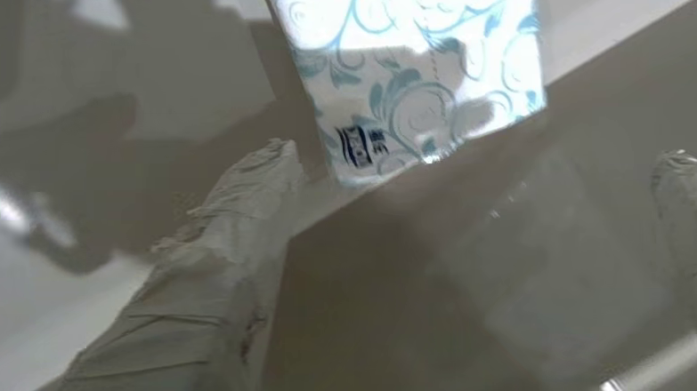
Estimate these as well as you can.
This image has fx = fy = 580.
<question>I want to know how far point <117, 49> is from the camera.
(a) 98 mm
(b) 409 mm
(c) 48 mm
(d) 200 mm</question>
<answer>d</answer>
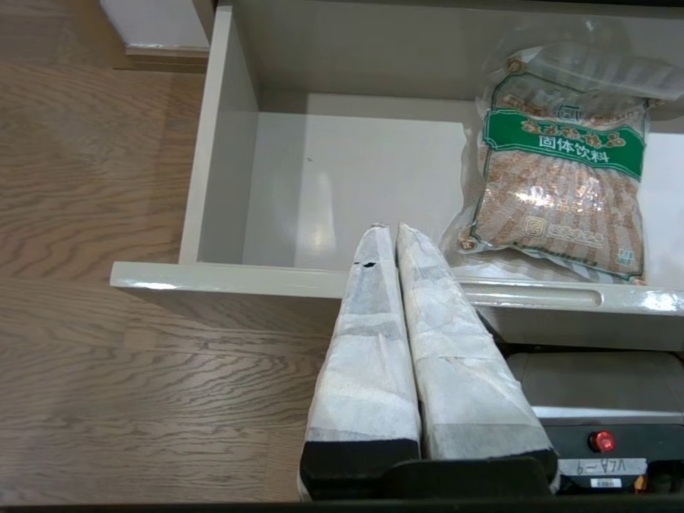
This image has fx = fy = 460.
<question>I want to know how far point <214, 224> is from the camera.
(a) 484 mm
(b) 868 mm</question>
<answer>a</answer>
